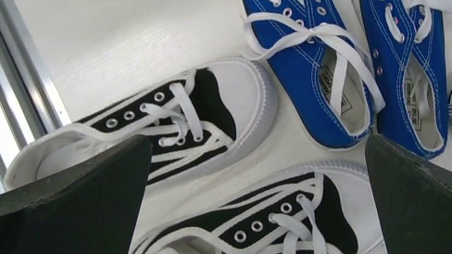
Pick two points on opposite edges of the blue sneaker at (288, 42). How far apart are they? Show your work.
Physical span ≈ 8.2 cm
Edges: (259, 59), (338, 14)
Apparent span = √((338 − 259)² + (59 − 14)²) = 91 px
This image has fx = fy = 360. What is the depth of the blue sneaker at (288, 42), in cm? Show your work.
Distance from the camera = focal length × physical span ÷ apparent span = 360 × 8.2 ÷ 91 = 32.4 cm
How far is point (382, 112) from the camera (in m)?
0.312
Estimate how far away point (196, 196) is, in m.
0.358
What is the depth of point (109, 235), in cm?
11.1
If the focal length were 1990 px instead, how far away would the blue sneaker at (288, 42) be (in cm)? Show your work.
Distance from the camera = focal length × physical span ÷ apparent span = 1990 × 8.2 ÷ 91 = 179.3 cm
